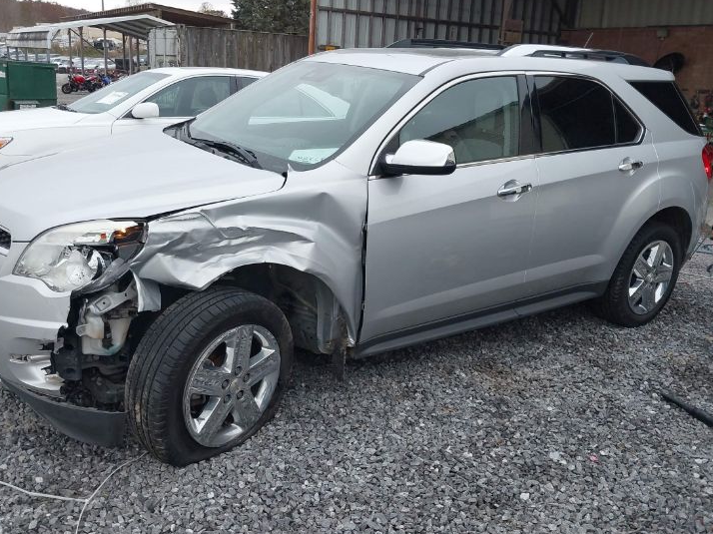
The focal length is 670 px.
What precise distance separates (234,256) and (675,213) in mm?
3302

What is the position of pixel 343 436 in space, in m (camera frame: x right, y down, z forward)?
(-0.06, 0.79, 3.13)

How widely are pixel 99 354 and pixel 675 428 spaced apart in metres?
2.81

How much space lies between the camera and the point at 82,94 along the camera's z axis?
83.6 ft

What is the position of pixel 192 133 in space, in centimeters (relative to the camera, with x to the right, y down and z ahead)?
(-91, -74, 365)

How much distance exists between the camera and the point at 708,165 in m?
4.75

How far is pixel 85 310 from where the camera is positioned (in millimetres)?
2545

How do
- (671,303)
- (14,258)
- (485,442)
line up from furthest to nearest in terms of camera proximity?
1. (671,303)
2. (485,442)
3. (14,258)

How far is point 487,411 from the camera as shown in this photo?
3441mm

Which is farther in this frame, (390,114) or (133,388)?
(390,114)

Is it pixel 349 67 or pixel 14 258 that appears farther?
pixel 349 67

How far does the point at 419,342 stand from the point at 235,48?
1493 centimetres

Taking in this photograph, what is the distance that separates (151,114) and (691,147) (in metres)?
4.00

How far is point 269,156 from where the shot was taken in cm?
317

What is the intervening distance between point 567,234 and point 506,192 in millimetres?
622

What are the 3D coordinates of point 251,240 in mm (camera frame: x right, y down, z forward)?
(-440, -113, 2766)

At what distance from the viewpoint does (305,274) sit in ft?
10.1

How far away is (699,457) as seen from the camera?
10.5ft

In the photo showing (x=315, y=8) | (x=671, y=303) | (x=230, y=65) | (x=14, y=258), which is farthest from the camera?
(x=230, y=65)

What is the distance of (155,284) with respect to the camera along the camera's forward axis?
2.60 m

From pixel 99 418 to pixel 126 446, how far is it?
0.44 metres

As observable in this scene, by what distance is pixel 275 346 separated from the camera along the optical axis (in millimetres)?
2971

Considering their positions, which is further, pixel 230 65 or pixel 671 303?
pixel 230 65
